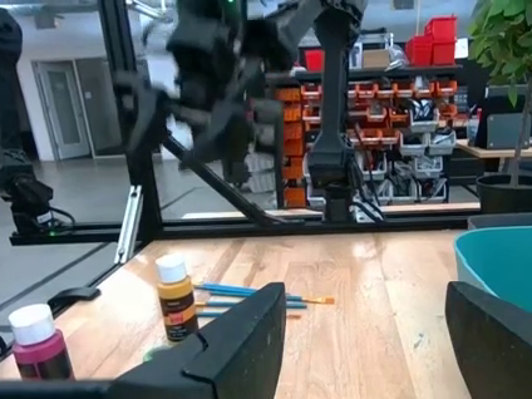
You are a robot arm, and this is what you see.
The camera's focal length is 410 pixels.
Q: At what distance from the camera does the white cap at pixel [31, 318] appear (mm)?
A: The white cap at pixel [31, 318] sits about 260 millimeters away.
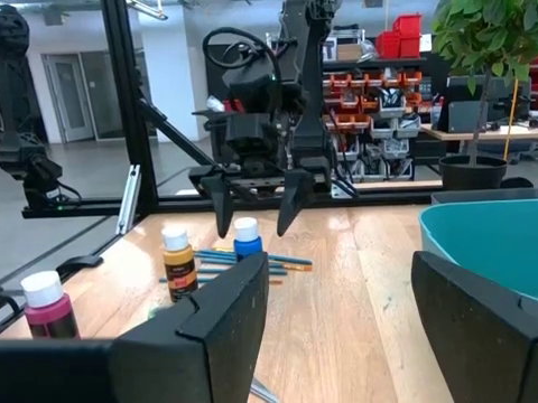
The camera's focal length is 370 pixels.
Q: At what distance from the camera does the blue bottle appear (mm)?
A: The blue bottle sits about 420 millimeters away.
